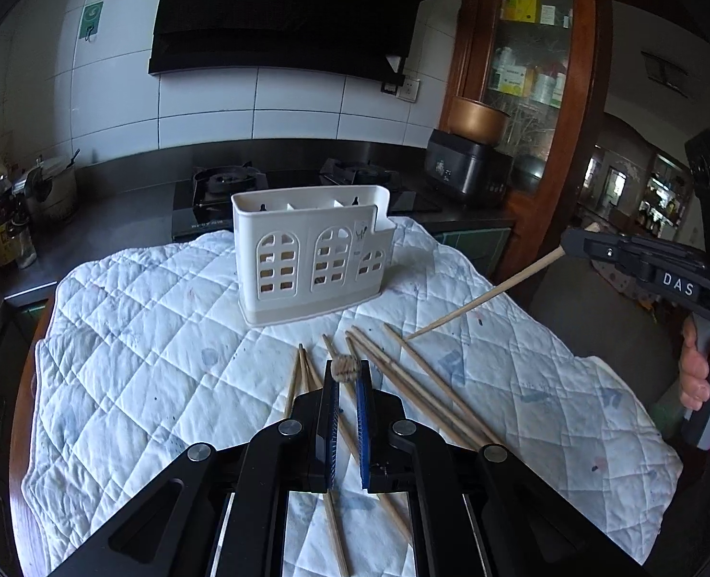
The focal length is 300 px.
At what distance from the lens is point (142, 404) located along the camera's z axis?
0.216m

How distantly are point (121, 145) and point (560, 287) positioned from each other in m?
3.244

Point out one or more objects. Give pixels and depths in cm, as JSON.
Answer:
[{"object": "white slotted utensil holder", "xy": [311, 257], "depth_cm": 31.2}, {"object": "quilted cloth", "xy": [130, 359], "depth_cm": 25.3}]

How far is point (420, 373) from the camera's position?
1.038 feet

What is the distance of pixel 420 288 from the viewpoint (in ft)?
1.490

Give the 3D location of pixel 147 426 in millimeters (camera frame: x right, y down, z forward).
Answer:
(-191, 126, 201)

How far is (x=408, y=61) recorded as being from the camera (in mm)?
947

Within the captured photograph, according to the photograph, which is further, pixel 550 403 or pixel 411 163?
pixel 411 163

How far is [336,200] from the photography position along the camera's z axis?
1.171ft

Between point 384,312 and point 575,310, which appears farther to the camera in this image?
point 575,310

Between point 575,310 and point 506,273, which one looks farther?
point 575,310

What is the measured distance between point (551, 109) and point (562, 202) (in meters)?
0.379

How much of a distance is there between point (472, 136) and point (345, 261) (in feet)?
2.731

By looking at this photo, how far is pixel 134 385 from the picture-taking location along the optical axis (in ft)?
0.753

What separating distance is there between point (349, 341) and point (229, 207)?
0.504 metres

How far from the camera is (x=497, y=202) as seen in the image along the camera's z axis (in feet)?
3.243

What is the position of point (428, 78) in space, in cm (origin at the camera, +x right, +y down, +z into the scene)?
(33.0, -92.6, 103.7)

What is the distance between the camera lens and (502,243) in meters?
1.031
